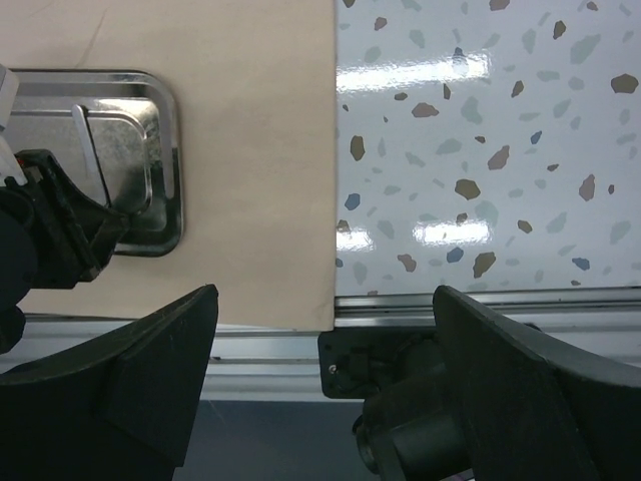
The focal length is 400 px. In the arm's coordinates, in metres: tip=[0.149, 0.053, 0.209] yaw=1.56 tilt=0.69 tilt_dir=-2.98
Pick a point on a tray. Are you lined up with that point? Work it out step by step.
Tray: at (107, 124)
Where the gripper would land if it went straight down: (360, 220)
Offset right in the image ≈ -0.227 m
Offset up in the image ≈ 0.085 m
Image right, in the arm's axes = (cos(yaw), sin(yaw)) = (cos(1.56), sin(1.56)) = (0.011, 1.000)
Image up, in the arm's axes = (-sin(yaw), cos(yaw)) = (-1.000, 0.011)
Move = offset right × image right + offset up × image up = -0.227 × (0.011, 1.000) + 0.085 × (-1.000, 0.011) = (-0.087, -0.226) m
Target = tip + move = (0.149, 0.053) + (-0.087, -0.226) = (0.062, -0.173) m
Length of the move = √((-0.087)² + (-0.226)²) = 0.242 m
Lined up (within 0.02 m)? 0.242 ≥ 0.02, so no
